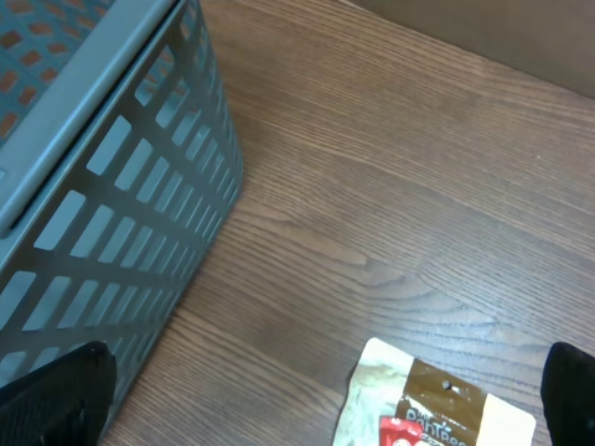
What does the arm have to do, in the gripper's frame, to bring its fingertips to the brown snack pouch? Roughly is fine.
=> Roughly 69mm to the right, 208mm down and 177mm forward.
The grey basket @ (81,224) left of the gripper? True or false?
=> True.
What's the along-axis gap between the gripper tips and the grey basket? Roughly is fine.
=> Something like 95mm.
